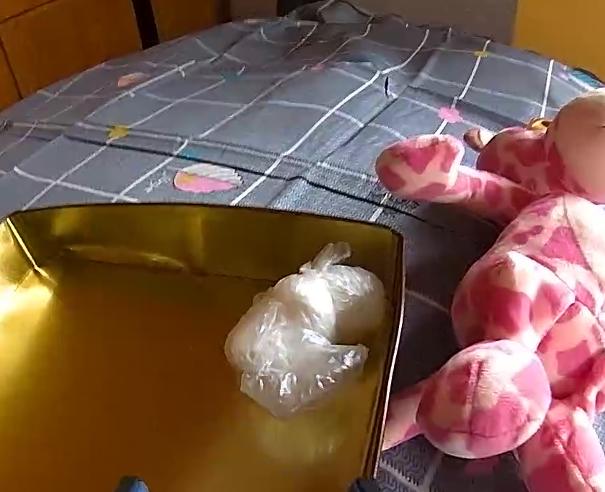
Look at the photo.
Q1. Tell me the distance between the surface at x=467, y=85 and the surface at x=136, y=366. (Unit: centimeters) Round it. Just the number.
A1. 53

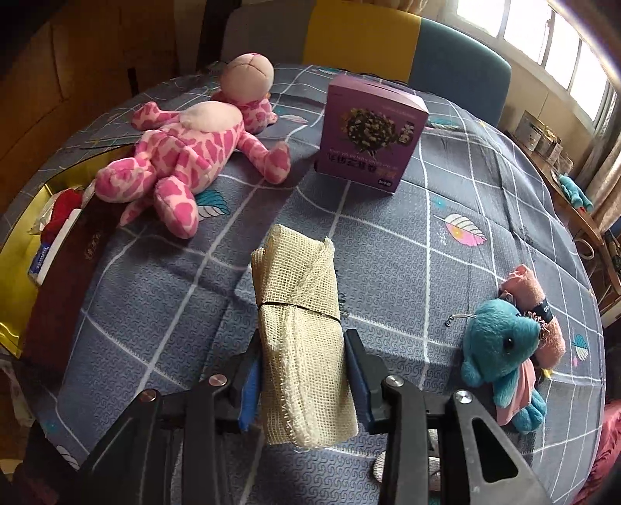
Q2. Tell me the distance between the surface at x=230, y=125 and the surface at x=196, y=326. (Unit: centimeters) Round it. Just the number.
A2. 20

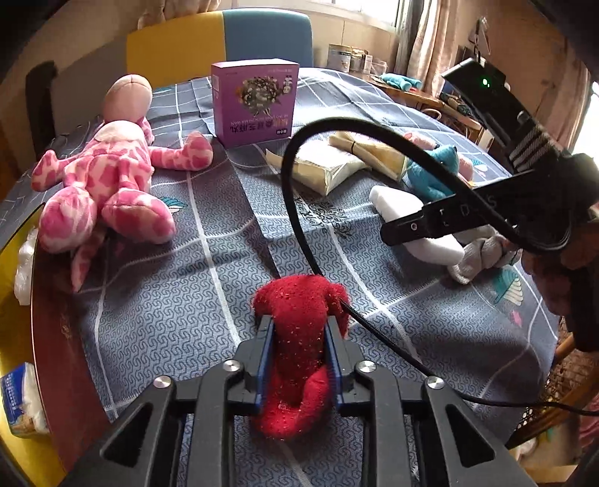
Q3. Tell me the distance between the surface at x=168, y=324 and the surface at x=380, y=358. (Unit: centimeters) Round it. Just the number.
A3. 13

